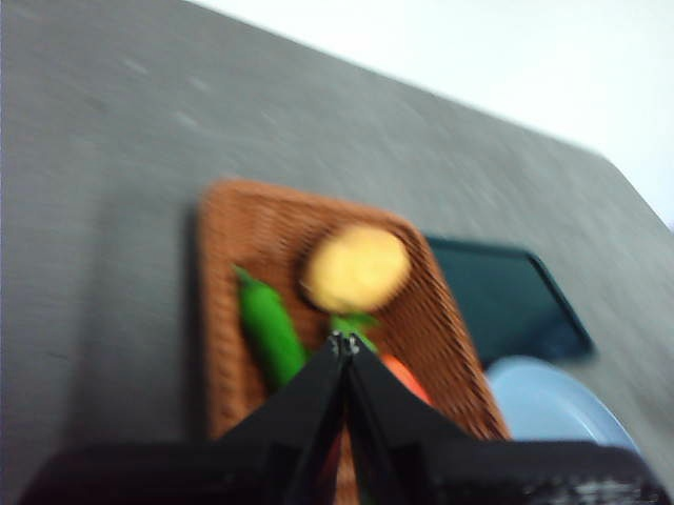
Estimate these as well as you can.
In order to align with the green vegetable at <268, 323>, should the arm translate left or right? Answer in a sentence.
Answer:
The answer is left.
How far away does the green vegetable at <268, 323> sit from the point where this was shot? Tell me briefly.
Answer:
30.7 centimetres or so.
How far are the fingers' ends from the potato at <356, 270>? Tell me briefly.
Answer:
roughly 22.1 centimetres
Going 10 centimetres along the direction the fingers point: short of the wicker basket at <260, 226> still? Answer yes or no.
Answer:
yes
Could you work out how far sideways the hand must move to line up with the wicker basket at <260, 226>? Tell me briefly.
Answer:
Estimate: 6.6 centimetres left.
